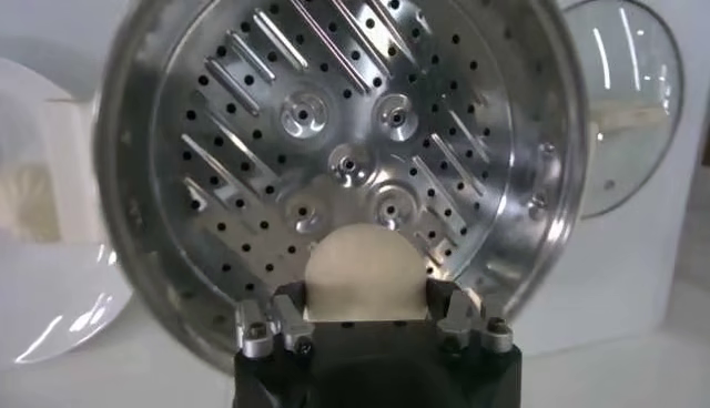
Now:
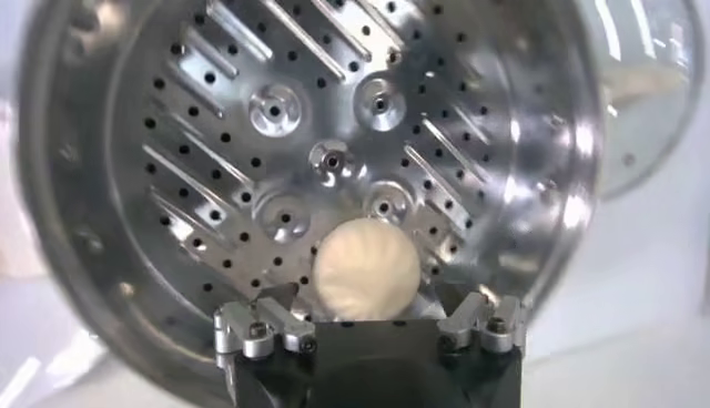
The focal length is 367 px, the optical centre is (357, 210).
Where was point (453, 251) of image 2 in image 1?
[447, 254]
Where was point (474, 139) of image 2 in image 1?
[475, 156]
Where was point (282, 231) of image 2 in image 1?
[299, 222]
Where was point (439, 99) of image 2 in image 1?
[449, 118]
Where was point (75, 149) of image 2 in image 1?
[130, 133]
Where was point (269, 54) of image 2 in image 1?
[303, 64]
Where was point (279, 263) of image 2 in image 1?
[292, 251]
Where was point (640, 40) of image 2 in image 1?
[629, 75]
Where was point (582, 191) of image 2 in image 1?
[566, 212]
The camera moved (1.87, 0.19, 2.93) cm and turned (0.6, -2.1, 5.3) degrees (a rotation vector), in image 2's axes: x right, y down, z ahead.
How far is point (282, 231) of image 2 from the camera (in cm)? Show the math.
In image 1: (299, 222)
Lens distortion: small
With the camera's turn undone = (299, 222) rotated by (-0.6, 2.1, -5.3) degrees = (314, 230)
Parallax in x = 314 - 282 = 32 px
Pixels from centre = 314 - 357 = -43 px
Depth = (focal length × move right - pixels from centre × move ahead) / parallax = (367 × 1.87 - (-43) × 2.93) / 32 = (686.29 - (-125.99)) / 32 = 812.28 / 32 = 25.4 cm
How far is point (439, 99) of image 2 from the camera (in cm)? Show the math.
In image 1: (449, 118)
Lens distortion: small
With the camera's turn undone = (449, 118) rotated by (-0.6, 2.1, -5.3) degrees = (454, 112)
Parallax in x = 454 - 439 = 15 px
Pixels from centre = 454 - 357 = 97 px
Depth = (focal length × move right - pixels from centre × move ahead) / parallax = (367 × 1.87 - 97 × 2.93) / 15 = (686.29 - 284.21) / 15 = 402.08 / 15 = 26.8 cm
